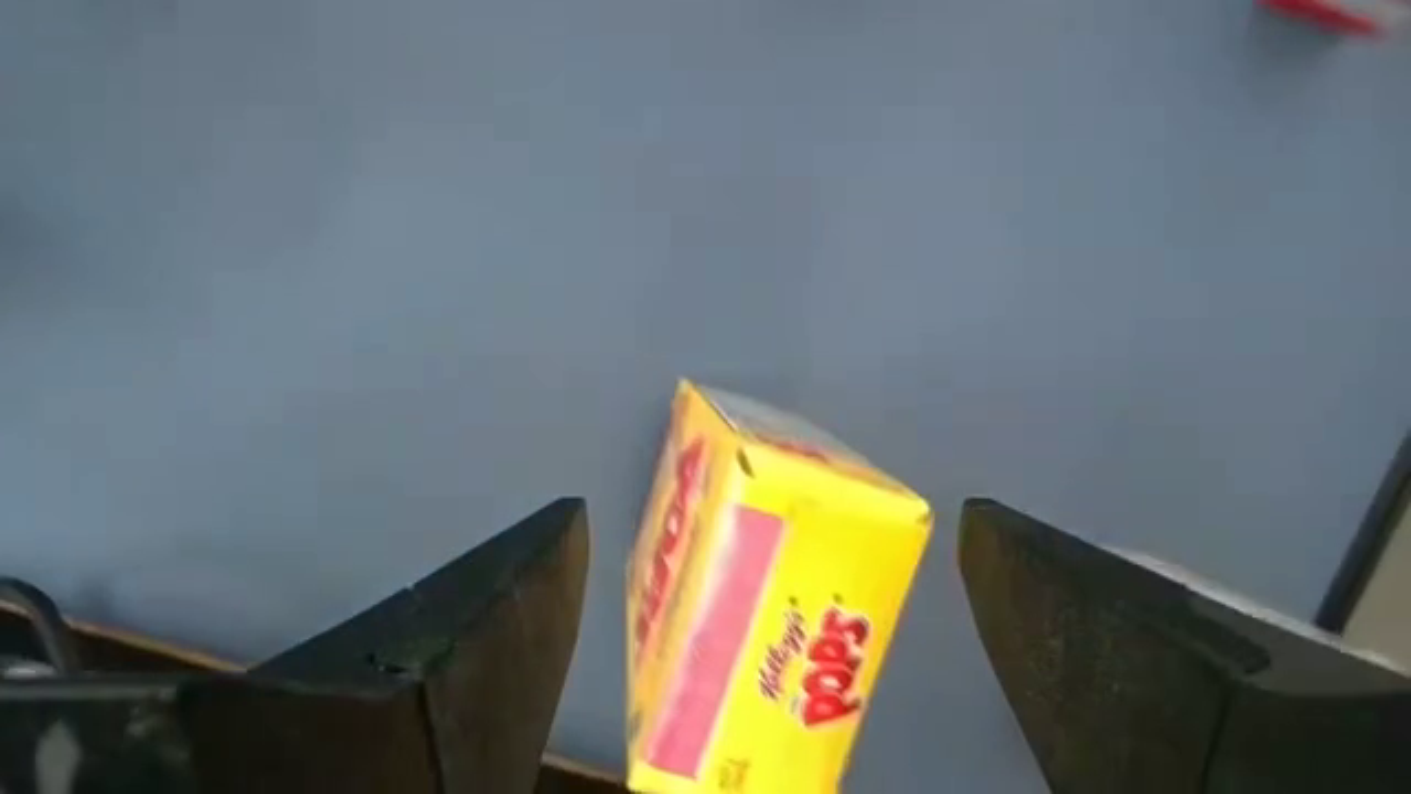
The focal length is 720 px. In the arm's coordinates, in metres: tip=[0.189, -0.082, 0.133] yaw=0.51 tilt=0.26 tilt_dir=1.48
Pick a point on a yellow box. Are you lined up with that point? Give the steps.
Yellow box: pixel (759, 596)
Spot straight below the gripper: (758, 503)
Gap right in the picture ≈ 0.000 m
Gap up in the picture ≈ -0.016 m
Picture right, in the arm's axes = (cos(yaw), sin(yaw)) = (cos(0.51), sin(0.51)) = (0.873, 0.488)
Picture up, in the arm's axes = (-sin(yaw), cos(yaw)) = (-0.488, 0.873)
Move = gap right × picture right + gap up × picture up = 0.000 × (0.873, 0.488) + (-0.016) × (-0.488, 0.873) = (0.008, -0.014) m
Target = tip + move = (0.189, -0.082) + (0.008, -0.014) = (0.197, -0.096) m
Length of the move = √(0.008² + (-0.014)²) = 0.016 m
Lined up (within 0.02 m)? 0.016 < 0.02, so yes
